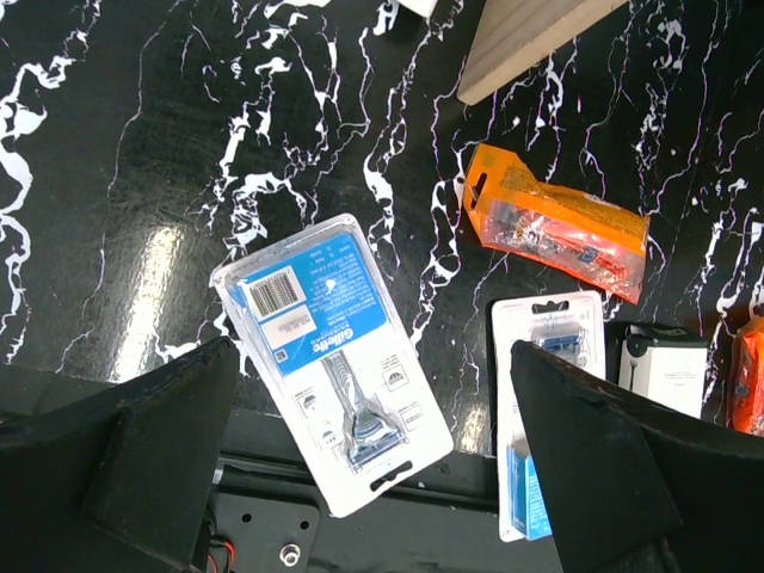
closer to viewer the blister card located at (306, 301) vs the box located at (661, 358) = blister card
the orange pouch located at (555, 226) aperture needed (inches) = 2.3
the blister card located at (306, 301) aperture needed (inches) = 4.1
max dimension of the blister card located at (306, 301) (inches) = 7.7
